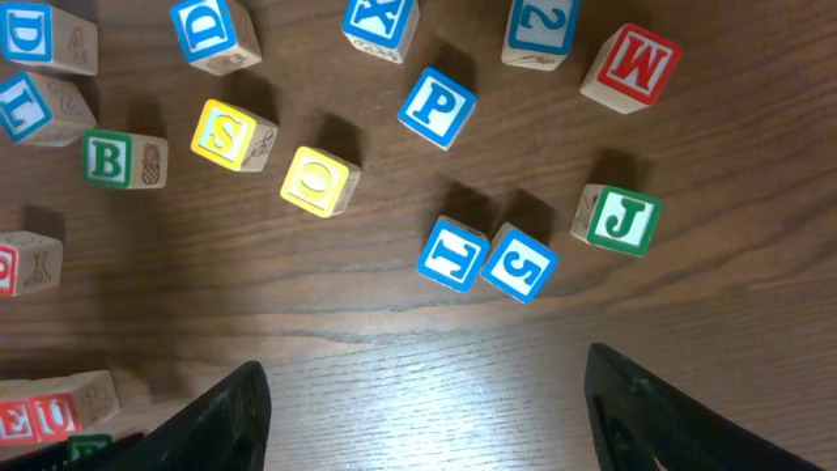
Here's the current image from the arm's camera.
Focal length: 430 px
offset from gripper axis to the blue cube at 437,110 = 1.0 centimeters to the right, 3.9 centimeters up
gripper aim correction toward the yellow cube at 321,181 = 5.0 centimeters to the left, 0.4 centimeters up
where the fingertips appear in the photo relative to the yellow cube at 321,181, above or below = below
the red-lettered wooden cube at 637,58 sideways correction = 10.4 centimeters to the right
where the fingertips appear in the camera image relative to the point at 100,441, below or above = above
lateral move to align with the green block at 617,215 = 9.9 centimeters to the right
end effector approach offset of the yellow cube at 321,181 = 14.1 centimeters
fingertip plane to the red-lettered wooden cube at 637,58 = 14.3 centimeters
